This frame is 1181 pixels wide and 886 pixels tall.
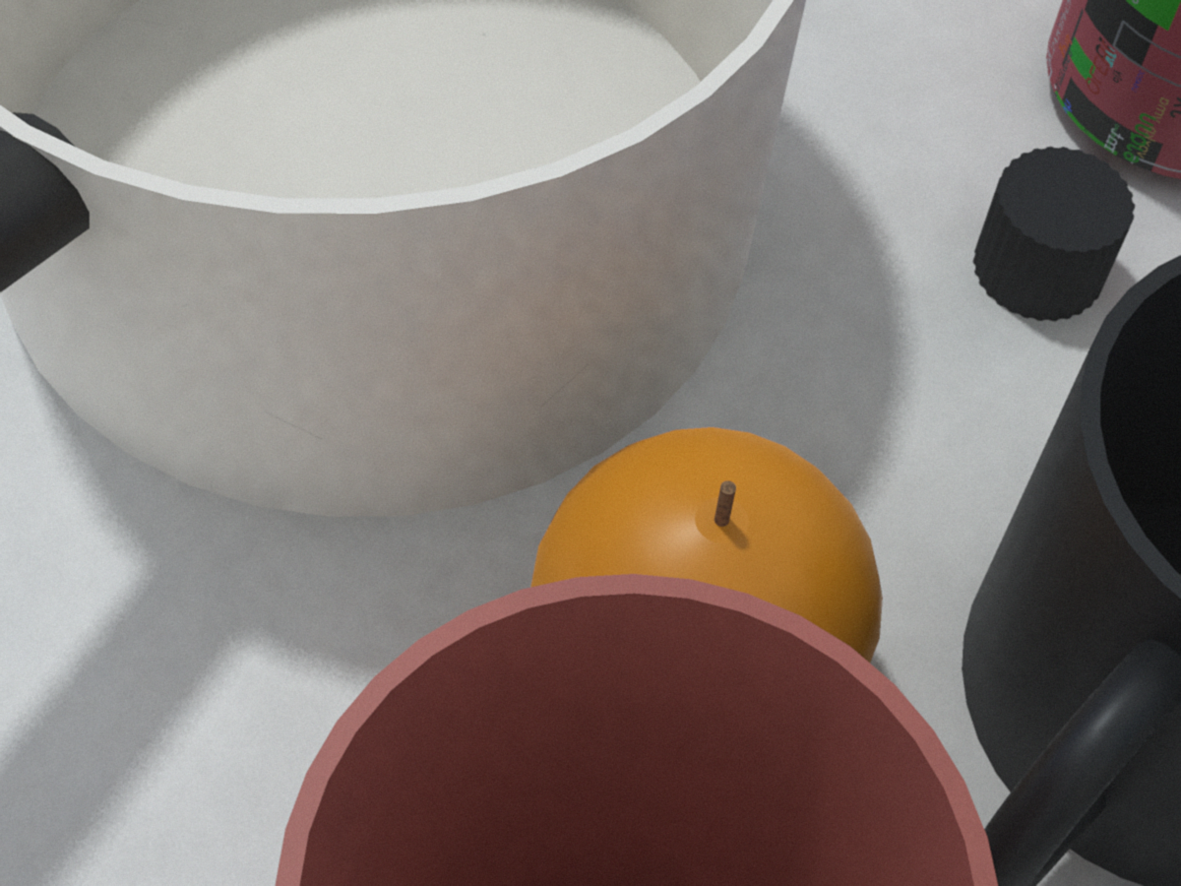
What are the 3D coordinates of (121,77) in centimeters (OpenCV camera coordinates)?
(-10.6, -8.3, 41.8)

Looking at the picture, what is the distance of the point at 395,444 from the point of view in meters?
0.34

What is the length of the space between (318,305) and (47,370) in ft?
0.31

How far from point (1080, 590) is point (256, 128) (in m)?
0.22

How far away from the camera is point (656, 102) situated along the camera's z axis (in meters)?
0.42

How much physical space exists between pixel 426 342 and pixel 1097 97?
0.588ft

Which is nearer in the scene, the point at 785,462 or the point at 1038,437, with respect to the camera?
the point at 785,462

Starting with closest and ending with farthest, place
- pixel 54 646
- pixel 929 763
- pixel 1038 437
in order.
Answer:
pixel 929 763, pixel 54 646, pixel 1038 437

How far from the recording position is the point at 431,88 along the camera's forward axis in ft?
1.38

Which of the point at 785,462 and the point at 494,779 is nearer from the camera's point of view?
the point at 494,779

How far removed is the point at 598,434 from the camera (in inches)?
14.41

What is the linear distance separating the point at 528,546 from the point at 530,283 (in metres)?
0.07

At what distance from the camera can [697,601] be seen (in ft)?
0.82

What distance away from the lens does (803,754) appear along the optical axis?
26.4 centimetres

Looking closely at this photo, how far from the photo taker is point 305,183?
403mm

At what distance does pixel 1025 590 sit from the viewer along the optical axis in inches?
12.12

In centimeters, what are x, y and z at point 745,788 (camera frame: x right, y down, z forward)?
(2.3, 5.2, 27.9)

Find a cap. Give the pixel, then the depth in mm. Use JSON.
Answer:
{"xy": [1052, 232], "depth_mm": 379}
